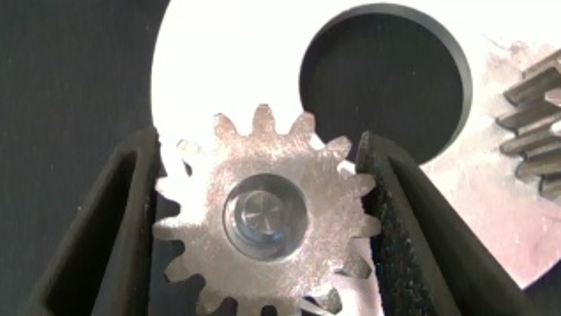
Verify: the spot at (302,251) has smaller depth from the camera than the spot at (549,304).
yes
Verify: the spot at (83,256) has smaller depth from the camera than the spot at (387,122).
yes
Verify: the spot at (18,165) has smaller depth from the camera than the gear seen at (267,219).
no
What's the length of the vector from the spot at (131,191) to the spot at (18,165) in m?
0.087
Find the depth of the spot at (131,191). Use m.
0.097
Are the camera and the spot at (357,193) separated by more than 0.05 m?
yes
Distance, the spot at (387,122) to the spot at (302,251) in m?
0.083
Compute the norm of the vector from the gear seen at (267,219) to the spot at (357,193). Use m.
0.017
